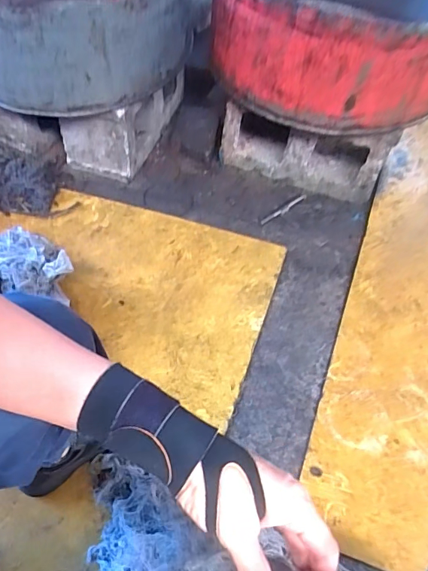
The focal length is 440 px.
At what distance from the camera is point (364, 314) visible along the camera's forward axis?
0.962 m

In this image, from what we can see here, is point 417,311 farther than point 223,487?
Yes

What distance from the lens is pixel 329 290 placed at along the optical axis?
39.37 inches

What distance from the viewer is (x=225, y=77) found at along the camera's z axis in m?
1.077

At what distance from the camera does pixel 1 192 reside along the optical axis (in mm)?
1090

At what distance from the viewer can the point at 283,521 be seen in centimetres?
25.8

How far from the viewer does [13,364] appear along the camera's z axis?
26.0cm

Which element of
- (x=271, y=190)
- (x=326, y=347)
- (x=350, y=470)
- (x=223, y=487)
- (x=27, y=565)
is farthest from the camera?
(x=271, y=190)

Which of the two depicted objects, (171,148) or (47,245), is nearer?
(47,245)

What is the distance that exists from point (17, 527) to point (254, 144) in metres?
1.038

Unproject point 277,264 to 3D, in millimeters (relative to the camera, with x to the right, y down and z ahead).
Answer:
(136, -36, 1027)

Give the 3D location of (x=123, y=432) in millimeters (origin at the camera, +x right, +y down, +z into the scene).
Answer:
(-56, 91, 255)

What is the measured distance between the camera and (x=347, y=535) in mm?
686

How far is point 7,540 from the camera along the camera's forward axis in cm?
62.8

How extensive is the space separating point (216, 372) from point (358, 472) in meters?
0.312

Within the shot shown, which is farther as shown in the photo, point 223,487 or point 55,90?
point 55,90

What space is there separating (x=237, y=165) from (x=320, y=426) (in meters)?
0.690

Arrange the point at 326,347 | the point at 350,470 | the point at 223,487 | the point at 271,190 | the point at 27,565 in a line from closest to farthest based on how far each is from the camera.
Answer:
the point at 223,487, the point at 27,565, the point at 350,470, the point at 326,347, the point at 271,190

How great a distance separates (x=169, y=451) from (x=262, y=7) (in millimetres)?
890

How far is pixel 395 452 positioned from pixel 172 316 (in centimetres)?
49.3

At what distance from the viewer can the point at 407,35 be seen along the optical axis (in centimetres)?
87.9

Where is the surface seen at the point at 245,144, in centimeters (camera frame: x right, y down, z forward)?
(6.9, -33.0, 120.6)

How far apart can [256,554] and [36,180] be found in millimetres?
1056
